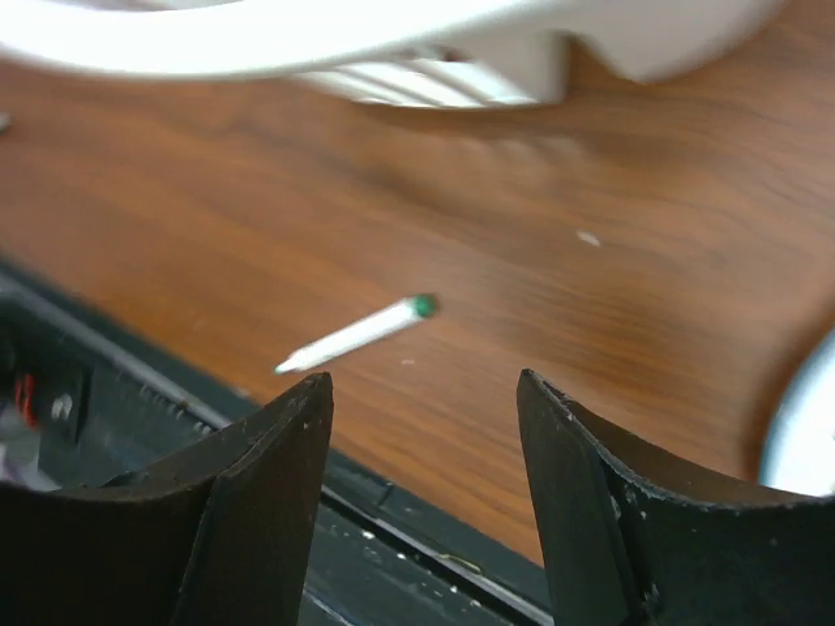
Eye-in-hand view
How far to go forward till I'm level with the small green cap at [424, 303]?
roughly 9.3 cm
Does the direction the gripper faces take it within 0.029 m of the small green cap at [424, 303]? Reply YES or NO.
NO
